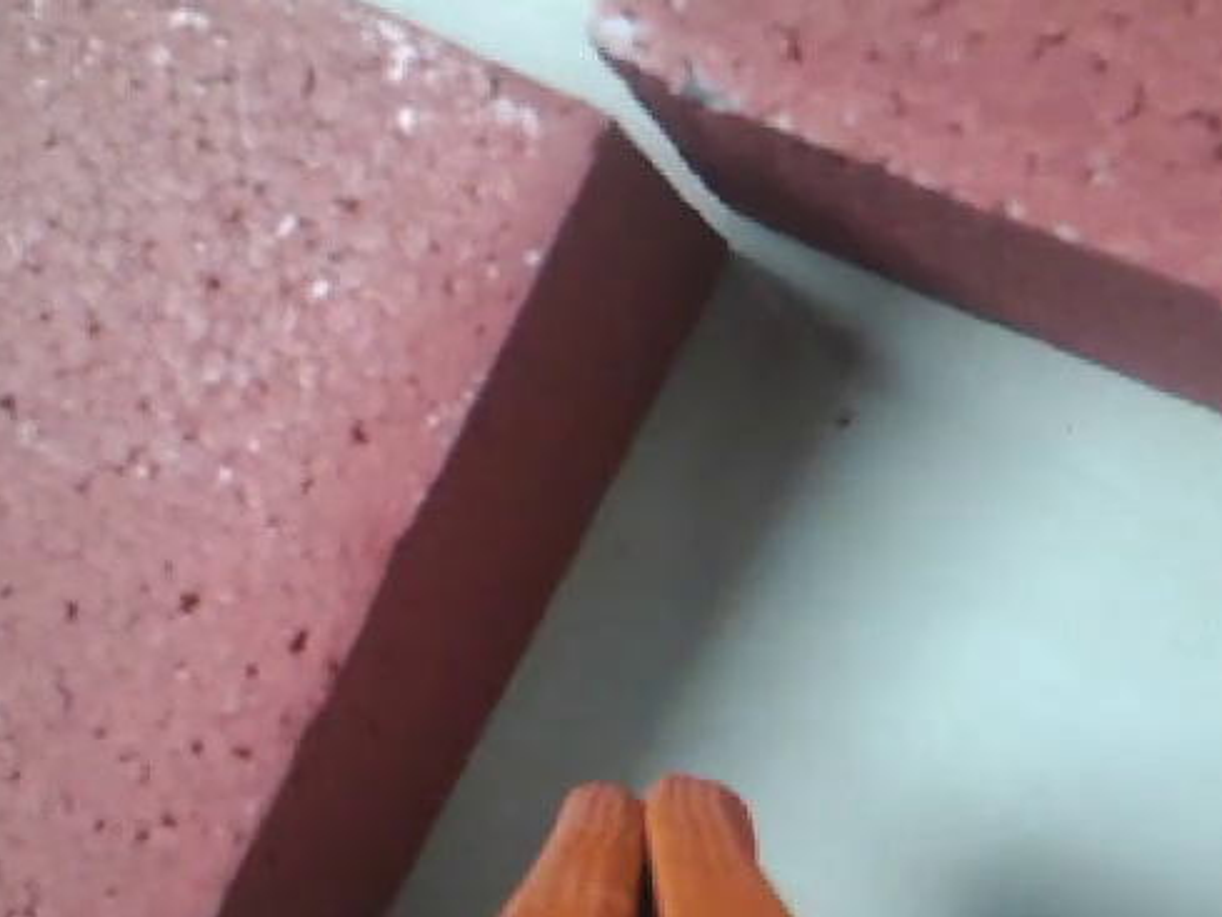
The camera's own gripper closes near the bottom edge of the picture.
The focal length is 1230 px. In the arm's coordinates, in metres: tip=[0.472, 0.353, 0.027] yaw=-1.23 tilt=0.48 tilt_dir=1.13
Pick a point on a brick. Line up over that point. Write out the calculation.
Brick: at (273, 336)
Spot straight below the gripper: (751, 795)
Gap right in the image ≈ -0.038 m
Gap up in the image ≈ 0.052 m
Image right, in the arm's axes = (cos(yaw), sin(yaw)) = (cos(-1.23), sin(-1.23)) = (0.334, -0.942)
Image up, in the arm's axes = (-sin(yaw), cos(yaw)) = (0.942, 0.334)
Move = gap right * image right + gap up * image up = -0.038 * (0.334, -0.942) + 0.052 * (0.942, 0.334) = (0.036, 0.053) m
Target = tip + move = (0.472, 0.353) + (0.036, 0.053) = (0.508, 0.406) m
Distance to move = sqrt(0.036^2 + 0.053^2) = 0.064 m
Lined up before the move (within 0.02 m)? 0.064 >= 0.02, so no
